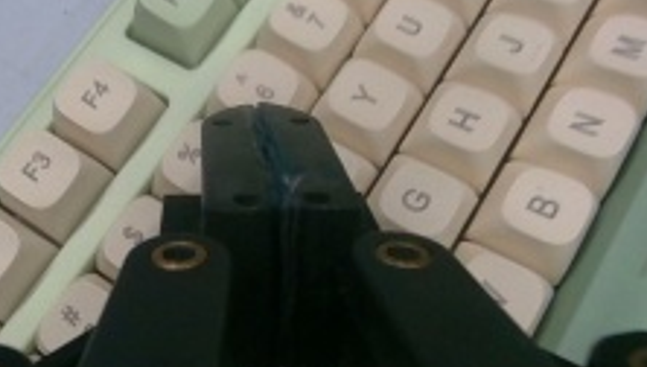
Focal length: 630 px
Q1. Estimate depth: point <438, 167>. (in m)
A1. 0.124

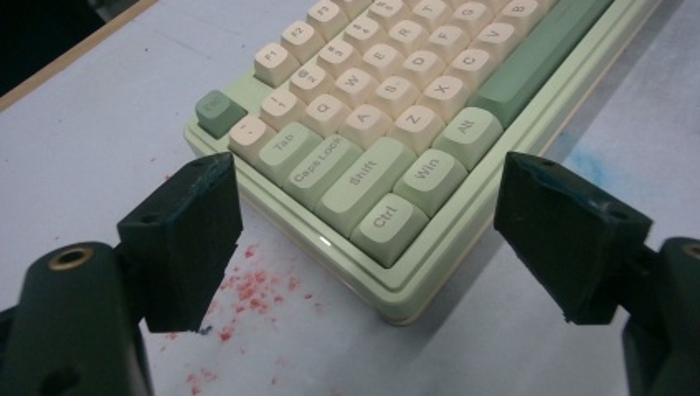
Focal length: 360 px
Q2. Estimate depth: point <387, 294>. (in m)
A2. 0.116

